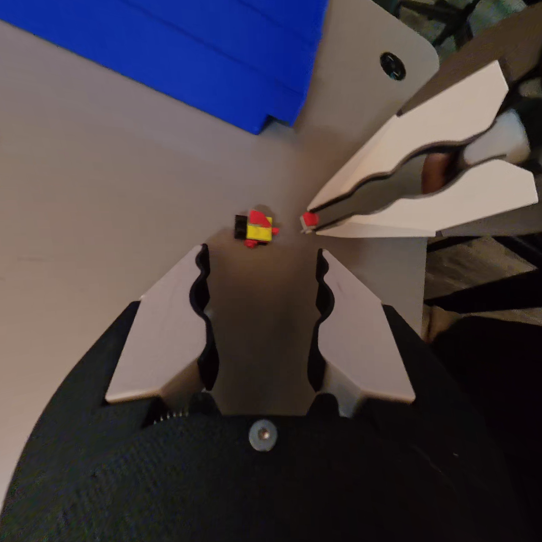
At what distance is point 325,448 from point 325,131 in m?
0.230

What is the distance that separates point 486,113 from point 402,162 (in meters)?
0.037

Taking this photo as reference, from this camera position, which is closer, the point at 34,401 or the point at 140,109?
the point at 34,401

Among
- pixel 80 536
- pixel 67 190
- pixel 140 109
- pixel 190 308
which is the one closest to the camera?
pixel 80 536

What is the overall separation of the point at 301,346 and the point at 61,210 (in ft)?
0.546

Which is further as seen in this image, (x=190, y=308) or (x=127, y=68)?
(x=127, y=68)

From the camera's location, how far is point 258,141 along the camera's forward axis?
0.611 ft

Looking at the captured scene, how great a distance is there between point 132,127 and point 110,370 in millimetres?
159

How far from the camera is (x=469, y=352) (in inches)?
10.36

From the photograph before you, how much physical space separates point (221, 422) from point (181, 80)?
191 millimetres

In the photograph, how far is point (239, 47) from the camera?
0.409 ft

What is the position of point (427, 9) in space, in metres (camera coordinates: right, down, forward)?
(0.933, -1.557, 1.453)

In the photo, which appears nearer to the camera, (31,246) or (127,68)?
(31,246)

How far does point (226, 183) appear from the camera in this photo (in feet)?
0.559

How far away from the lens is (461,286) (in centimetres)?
124.0

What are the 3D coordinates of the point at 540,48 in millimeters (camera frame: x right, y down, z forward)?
(111, -91, 101)

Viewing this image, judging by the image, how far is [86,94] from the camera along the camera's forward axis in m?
0.151

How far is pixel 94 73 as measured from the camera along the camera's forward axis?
15.5 centimetres

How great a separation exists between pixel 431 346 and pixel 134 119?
36.3 centimetres

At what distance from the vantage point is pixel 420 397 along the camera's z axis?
62 mm

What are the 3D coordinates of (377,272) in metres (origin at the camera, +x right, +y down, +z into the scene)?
(0.088, 0.002, 0.198)

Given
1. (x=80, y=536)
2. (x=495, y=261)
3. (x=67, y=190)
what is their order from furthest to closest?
(x=495, y=261) > (x=67, y=190) > (x=80, y=536)

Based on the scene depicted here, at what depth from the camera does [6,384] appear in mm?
112
